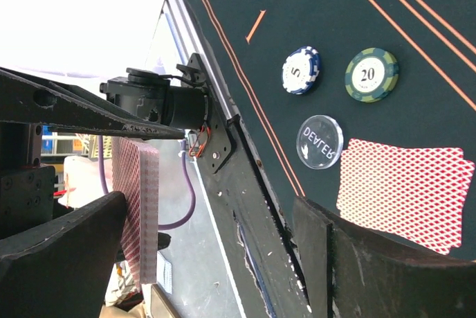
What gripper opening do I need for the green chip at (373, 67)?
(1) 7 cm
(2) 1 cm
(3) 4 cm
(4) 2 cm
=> 3
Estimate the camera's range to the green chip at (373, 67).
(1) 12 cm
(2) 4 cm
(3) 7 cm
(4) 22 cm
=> 4
